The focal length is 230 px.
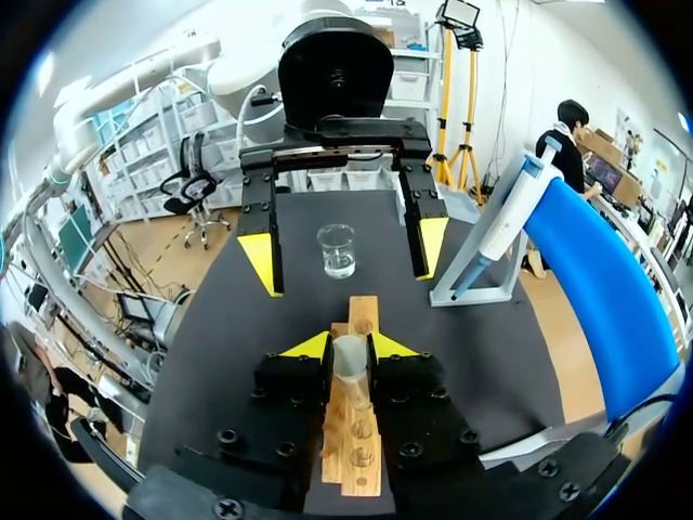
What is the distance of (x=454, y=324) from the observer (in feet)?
1.095

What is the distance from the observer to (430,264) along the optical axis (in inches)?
5.06

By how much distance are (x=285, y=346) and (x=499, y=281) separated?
0.418 m

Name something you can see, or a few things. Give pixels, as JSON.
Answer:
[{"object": "blue stand", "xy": [606, 282]}]

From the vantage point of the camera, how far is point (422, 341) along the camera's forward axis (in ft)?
1.045

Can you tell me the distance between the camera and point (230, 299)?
0.397 meters

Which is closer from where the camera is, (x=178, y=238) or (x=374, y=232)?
(x=374, y=232)

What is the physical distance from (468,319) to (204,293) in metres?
0.515

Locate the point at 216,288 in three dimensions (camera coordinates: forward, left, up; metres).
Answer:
(0.419, 0.285, -0.076)

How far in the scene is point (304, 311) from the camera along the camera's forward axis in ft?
1.233

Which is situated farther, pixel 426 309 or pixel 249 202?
pixel 426 309

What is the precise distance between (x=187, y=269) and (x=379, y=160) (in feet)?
6.398

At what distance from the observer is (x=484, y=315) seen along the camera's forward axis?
13.24 inches

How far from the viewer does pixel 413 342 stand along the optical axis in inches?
12.58

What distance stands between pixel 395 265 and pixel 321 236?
157mm

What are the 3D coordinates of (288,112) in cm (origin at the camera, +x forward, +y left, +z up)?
(12.7, 4.1, 9.3)

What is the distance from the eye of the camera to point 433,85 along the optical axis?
139.2 centimetres

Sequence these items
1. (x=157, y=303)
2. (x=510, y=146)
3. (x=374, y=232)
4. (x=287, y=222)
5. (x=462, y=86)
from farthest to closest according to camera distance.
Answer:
(x=510, y=146)
(x=462, y=86)
(x=157, y=303)
(x=287, y=222)
(x=374, y=232)
